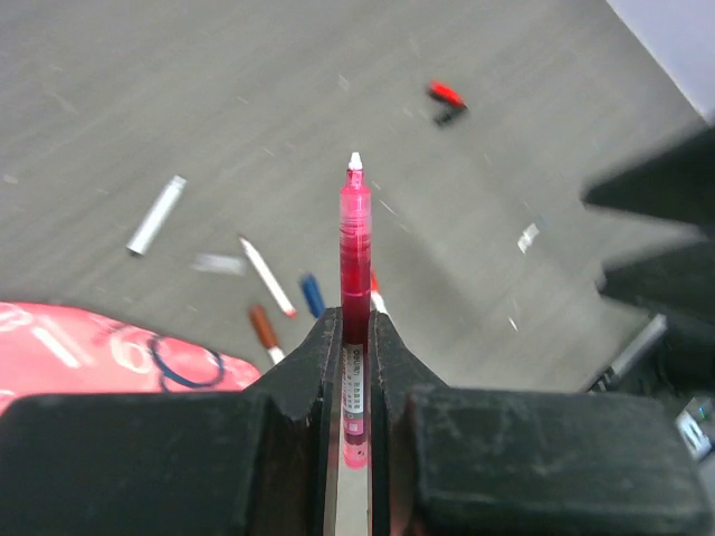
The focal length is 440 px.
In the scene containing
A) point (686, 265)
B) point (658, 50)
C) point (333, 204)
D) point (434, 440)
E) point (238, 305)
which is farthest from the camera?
point (658, 50)

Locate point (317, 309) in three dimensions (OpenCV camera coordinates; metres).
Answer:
(-0.037, 0.036, 0.399)

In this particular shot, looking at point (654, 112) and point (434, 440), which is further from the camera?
point (654, 112)

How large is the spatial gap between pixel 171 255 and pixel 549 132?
410 millimetres

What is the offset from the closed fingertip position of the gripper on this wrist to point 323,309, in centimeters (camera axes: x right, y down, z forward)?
(-2.9, 2.0, 25.2)

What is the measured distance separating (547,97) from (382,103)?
19.0 centimetres

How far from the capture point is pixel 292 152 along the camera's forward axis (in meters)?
0.42

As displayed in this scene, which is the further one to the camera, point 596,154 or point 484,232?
point 596,154

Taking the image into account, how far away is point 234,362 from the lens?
0.38 m

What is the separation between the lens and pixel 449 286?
1.417 feet

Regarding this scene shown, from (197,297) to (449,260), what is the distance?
241 mm

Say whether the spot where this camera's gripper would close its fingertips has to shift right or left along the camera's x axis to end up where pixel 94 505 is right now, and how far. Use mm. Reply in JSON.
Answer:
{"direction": "left", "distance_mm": 16}

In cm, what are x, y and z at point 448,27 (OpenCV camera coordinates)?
(9.9, -26.5, 47.5)

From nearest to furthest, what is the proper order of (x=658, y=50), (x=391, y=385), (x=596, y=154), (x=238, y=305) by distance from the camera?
(x=391, y=385) → (x=238, y=305) → (x=596, y=154) → (x=658, y=50)

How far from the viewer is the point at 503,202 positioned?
45.5 centimetres

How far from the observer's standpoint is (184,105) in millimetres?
414

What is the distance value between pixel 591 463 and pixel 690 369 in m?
0.49

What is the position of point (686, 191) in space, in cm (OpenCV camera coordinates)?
(15.4, -3.7, 20.3)

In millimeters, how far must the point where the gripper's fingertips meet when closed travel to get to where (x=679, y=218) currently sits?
175

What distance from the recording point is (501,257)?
44.6 cm

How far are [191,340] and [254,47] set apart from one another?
292mm

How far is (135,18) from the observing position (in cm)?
41.9

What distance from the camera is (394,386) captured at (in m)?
0.08

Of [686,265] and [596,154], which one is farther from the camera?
[596,154]

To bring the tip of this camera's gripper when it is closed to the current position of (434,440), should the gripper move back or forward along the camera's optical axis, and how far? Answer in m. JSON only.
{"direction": "back", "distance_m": 0.109}

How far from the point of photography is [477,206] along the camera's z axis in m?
0.45

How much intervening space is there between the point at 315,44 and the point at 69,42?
23.1 cm
